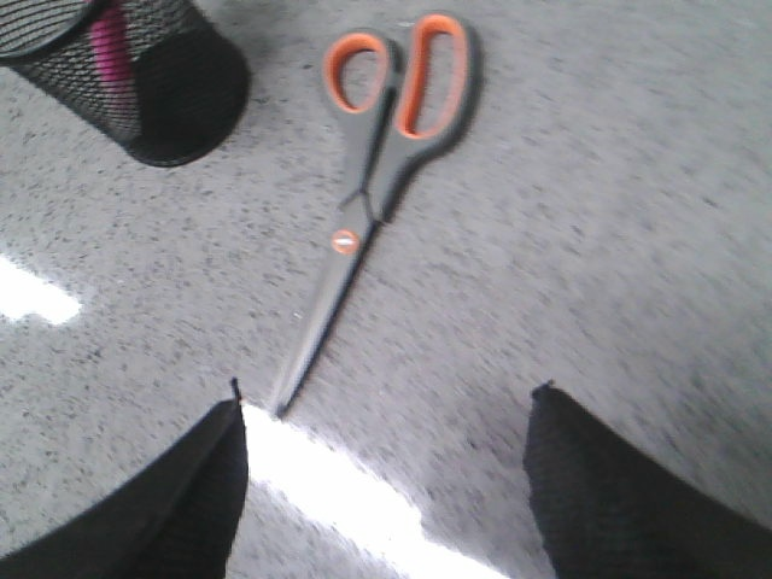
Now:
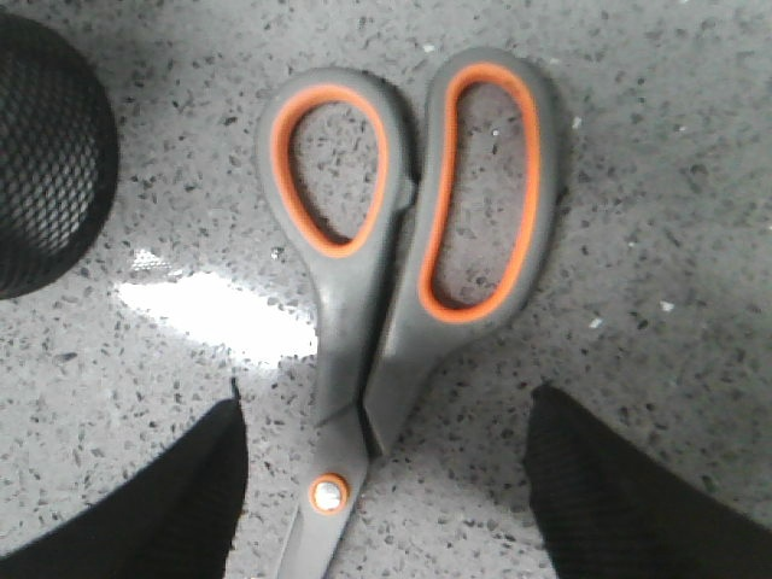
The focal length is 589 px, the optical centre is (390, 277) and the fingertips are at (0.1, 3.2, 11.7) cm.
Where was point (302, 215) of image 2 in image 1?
[340, 98]
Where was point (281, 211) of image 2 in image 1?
[328, 96]
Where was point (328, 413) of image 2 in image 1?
[346, 195]
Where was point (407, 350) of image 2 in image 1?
[391, 156]
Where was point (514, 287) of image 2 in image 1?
[452, 119]
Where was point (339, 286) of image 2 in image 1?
[355, 126]
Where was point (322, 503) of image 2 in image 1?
[341, 247]
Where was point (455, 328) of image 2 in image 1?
[418, 142]
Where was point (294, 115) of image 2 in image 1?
[340, 53]
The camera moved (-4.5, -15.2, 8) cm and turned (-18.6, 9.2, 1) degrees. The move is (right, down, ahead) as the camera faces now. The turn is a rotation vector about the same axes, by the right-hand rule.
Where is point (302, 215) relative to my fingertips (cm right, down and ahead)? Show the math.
In image 1: (340, 98)
Lens distortion: small
Without the rotation = (340, 98) rotated by (18.6, -9.2, -1) degrees = (218, -152)
Parallax in y = -152 - 215 = -367 px
Pixels from centre = -152 - 277 = -429 px
Depth = (focal length · move down - pixels from centre · move ahead) / parallax = (589 · (-15.2) - (-429) · 8) / (-367) = (-8952.8 - (-3432)) / (-367) = -5520.8 / (-367) = 15.0 cm
Right of the camera = (x - centre x) · depth / focal length = (302 - 390) · 15.0 / 589 = -2.2 cm
Down from the camera = (y - centre y) · depth / focal length = (215 - 277) · 15.0 / 589 = -1.6 cm
Offset = (right, down, depth) - fingertips = (-2.2, -1.6, 15.0) - (0.1, 3.2, 11.7) = (-2.3, -4.8, 3.3) cm
Would the fingertips close on that exact spot? no
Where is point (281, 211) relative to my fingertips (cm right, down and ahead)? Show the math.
In image 1: (328, 96)
Lens distortion: small
Without the rotation = (328, 96) rotated by (18.6, -9.2, -1) degrees = (203, -156)
Parallax in y = -156 - 211 = -367 px
Pixels from centre = -156 - 277 = -433 px
Depth = (focal length · move down - pixels from centre · move ahead) / parallax = (589 · (-15.2) - (-433) · 8) / (-367) = (-8952.8 - (-3464)) / (-367) = -5488.8 / (-367) = 15.0 cm
Right of the camera = (x - centre x) · depth / focal length = (281 - 390) · 15.0 / 589 = -2.8 cm
Down from the camera = (y - centre y) · depth / focal length = (211 - 277) · 15.0 / 589 = -1.7 cm
Offset = (right, down, depth) - fingertips = (-2.8, -1.7, 15.0) - (0.1, 3.2, 11.7) = (-2.9, -4.9, 3.3) cm
Would the fingertips close on that exact spot? no
